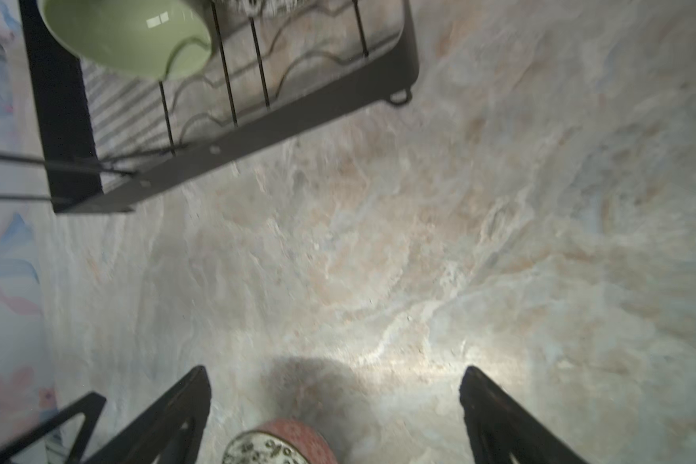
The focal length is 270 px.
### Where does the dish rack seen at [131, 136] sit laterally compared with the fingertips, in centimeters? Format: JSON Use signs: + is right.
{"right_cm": -28.3}

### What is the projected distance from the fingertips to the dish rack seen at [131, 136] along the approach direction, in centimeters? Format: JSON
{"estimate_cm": 31.1}

